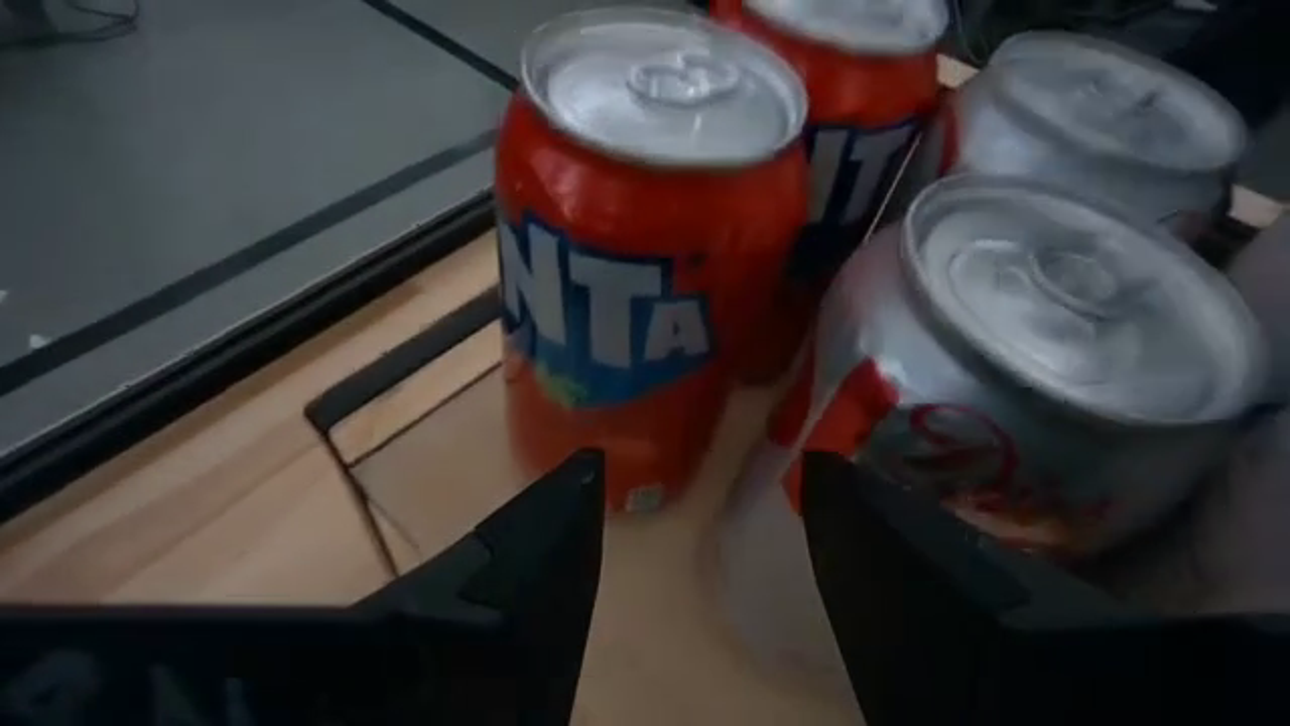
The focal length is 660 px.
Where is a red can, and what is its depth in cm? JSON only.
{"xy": [652, 160], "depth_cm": 10.5}
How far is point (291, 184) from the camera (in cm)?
168.6
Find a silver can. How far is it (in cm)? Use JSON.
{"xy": [1081, 117], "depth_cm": 13.5}
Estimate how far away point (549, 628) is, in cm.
7.0
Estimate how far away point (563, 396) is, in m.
0.15
